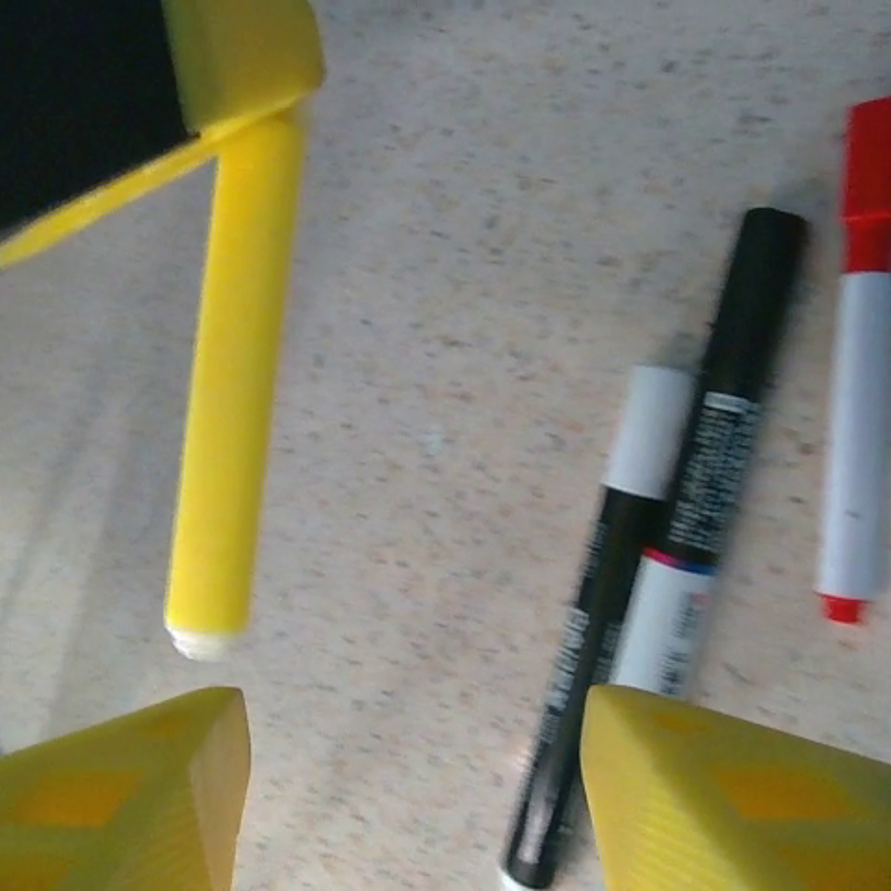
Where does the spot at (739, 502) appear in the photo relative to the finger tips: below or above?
above

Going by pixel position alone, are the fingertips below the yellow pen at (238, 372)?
yes

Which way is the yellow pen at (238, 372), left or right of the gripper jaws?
left

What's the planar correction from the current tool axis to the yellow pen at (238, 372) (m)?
left by 0.032 m, then up by 0.027 m

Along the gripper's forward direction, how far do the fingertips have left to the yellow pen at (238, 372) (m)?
around 0.056 m

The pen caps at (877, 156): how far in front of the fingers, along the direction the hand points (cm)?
around 8.9 cm

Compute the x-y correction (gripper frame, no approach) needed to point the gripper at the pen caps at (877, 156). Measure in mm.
right by 94 mm, then up by 62 mm

